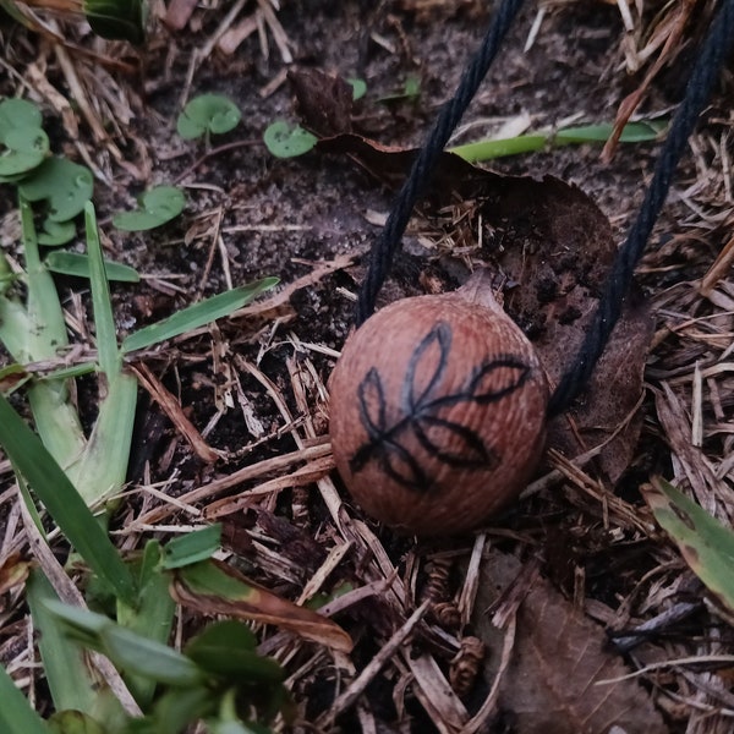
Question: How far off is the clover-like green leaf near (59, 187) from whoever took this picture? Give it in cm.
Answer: Depth: 16.7 centimeters.

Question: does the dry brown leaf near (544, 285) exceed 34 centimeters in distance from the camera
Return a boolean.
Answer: false

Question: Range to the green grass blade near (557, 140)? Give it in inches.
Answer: The green grass blade near (557, 140) sits about 6.6 inches away.

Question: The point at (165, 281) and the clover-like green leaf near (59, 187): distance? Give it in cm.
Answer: Looks like 2.0 centimeters.

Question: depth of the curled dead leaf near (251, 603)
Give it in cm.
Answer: Close to 12.8 centimeters.

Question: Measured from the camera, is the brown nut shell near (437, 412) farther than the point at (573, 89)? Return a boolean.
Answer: false

